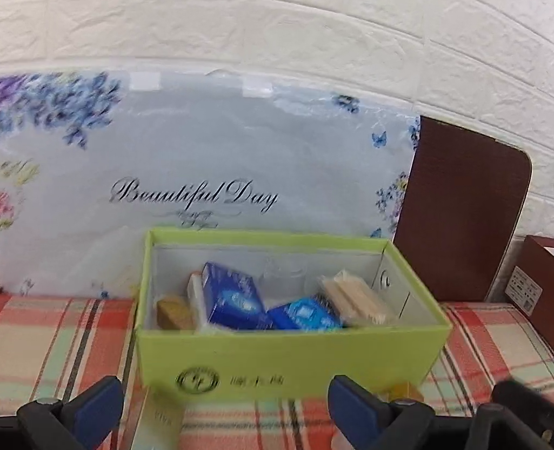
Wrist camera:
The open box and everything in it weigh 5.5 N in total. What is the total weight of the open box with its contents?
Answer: The open box and its contents weigh 5.5 N.
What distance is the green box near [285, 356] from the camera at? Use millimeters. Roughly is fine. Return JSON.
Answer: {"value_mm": 311}
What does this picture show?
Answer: An open box holding several small packages sits on a plaid tablecloth, in front of a floral backdrop and a white brick-patterned wall.
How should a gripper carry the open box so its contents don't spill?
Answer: Keep it level and upright.
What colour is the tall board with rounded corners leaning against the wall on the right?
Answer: Dark brown.
